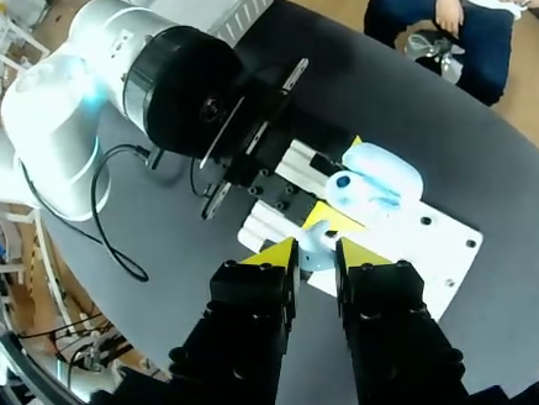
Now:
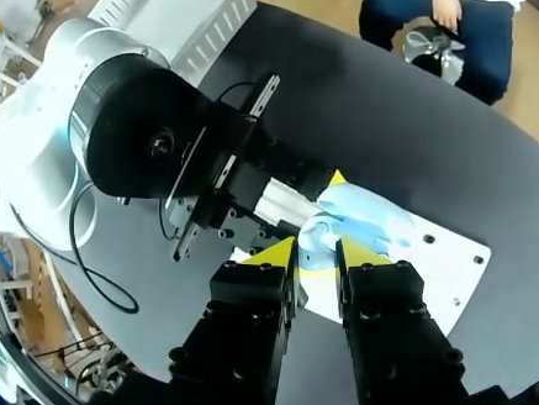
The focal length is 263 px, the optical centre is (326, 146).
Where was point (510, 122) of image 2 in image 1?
[507, 123]
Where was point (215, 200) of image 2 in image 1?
[247, 161]
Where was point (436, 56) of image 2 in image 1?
[436, 58]
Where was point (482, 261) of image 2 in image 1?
[475, 245]
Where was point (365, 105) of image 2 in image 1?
[371, 96]
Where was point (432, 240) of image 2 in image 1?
[428, 221]
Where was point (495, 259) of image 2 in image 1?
[487, 246]
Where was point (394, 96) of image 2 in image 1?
[397, 90]
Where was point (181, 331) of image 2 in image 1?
[184, 308]
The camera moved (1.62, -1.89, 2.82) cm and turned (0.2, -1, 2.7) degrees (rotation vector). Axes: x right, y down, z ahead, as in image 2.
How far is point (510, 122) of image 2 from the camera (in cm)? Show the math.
In image 1: (507, 123)
Lens distortion: too large to triangulate
Estimated depth ≈ 31.7 cm
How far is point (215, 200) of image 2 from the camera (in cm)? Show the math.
In image 1: (247, 161)
Lens distortion: too large to triangulate
Estimated depth ≈ 14.0 cm
